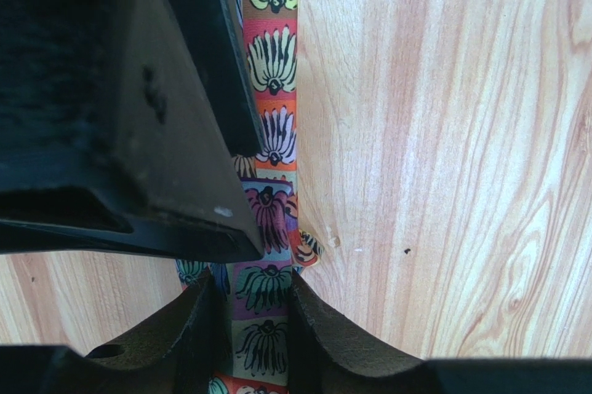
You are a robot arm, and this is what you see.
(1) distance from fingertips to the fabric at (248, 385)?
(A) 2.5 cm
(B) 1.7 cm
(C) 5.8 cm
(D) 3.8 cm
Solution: (D) 3.8 cm
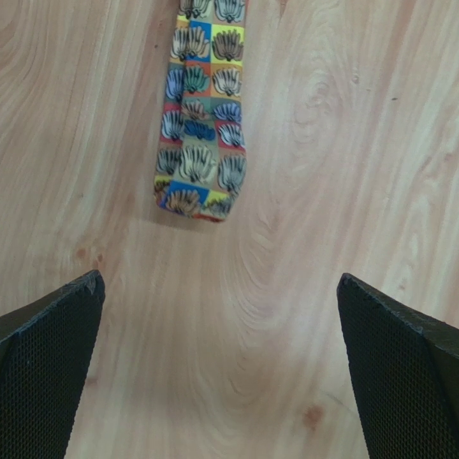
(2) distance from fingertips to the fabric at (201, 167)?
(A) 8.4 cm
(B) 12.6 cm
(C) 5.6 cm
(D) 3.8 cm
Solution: (A) 8.4 cm
